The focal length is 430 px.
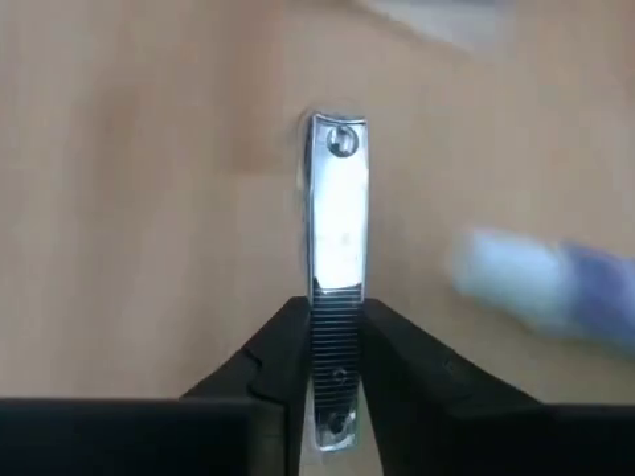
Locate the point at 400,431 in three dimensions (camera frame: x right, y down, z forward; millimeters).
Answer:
(14, 34, 75)

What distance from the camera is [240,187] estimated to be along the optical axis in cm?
13.1

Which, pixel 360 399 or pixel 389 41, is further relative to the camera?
pixel 389 41

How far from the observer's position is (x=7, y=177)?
0.137 m

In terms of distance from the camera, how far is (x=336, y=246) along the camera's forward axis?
0.106m

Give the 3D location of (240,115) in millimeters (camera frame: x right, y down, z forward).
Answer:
(-25, -39, 135)

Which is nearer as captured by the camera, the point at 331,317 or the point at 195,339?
the point at 331,317

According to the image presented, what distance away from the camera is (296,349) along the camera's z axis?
76 mm

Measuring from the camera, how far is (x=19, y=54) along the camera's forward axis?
5.75 inches

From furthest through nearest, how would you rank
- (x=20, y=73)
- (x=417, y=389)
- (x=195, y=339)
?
(x=20, y=73) → (x=195, y=339) → (x=417, y=389)

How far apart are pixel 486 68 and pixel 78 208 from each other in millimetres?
134

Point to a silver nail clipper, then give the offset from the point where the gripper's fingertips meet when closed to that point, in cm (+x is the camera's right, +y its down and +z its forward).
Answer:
[338,225], offset (-0.1, -2.2, -0.2)

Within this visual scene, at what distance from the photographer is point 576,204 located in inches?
4.83

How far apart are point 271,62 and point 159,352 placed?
0.316 ft

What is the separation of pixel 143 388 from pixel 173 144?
2.93 inches

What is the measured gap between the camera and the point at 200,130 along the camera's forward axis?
0.135m

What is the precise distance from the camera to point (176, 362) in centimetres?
12.2

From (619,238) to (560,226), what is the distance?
16 mm
